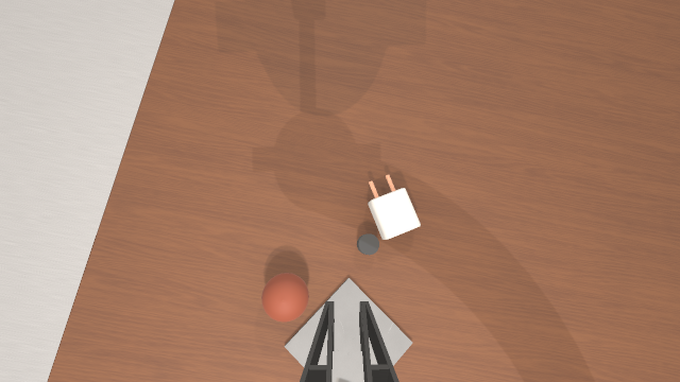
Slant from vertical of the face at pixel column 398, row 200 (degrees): 90°
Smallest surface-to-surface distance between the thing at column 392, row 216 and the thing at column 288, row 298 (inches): 3 inches
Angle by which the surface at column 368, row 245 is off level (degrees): 0°
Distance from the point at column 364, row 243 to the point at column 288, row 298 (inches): 4 inches
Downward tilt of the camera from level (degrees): 79°
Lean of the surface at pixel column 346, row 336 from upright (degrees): 90°
